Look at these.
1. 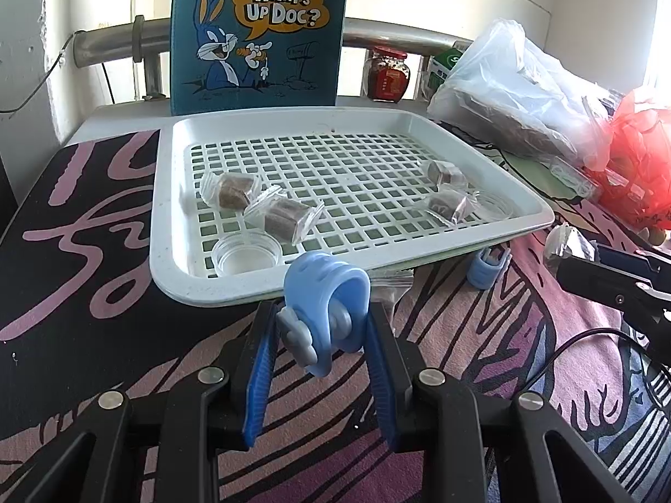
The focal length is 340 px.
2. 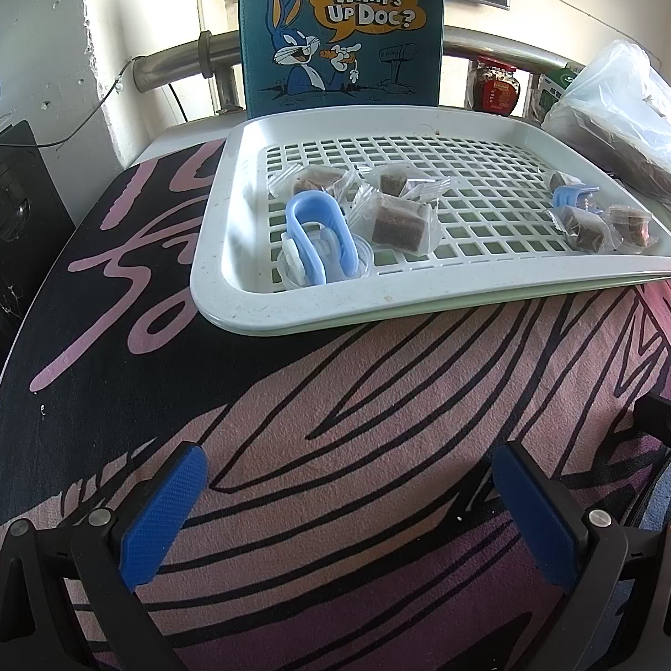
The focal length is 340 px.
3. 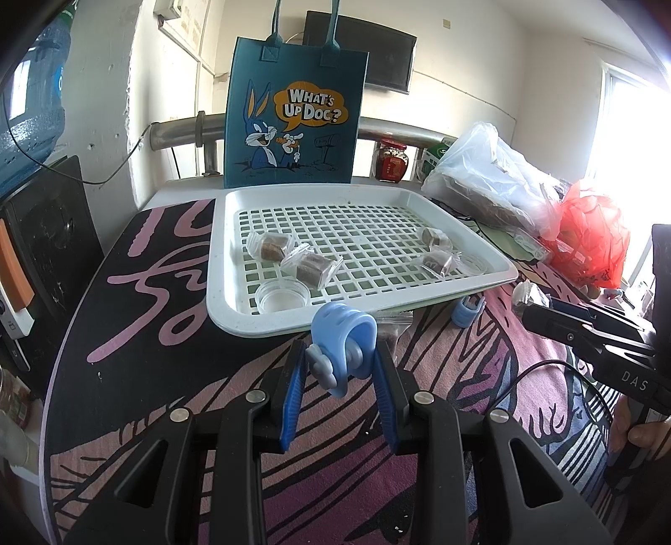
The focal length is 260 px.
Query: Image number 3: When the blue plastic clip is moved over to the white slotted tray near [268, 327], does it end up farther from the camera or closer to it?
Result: farther
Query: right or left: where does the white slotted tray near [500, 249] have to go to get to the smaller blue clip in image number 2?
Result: left
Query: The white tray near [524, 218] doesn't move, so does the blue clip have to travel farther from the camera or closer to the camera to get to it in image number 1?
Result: farther
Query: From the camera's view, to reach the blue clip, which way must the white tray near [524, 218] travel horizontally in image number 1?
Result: left
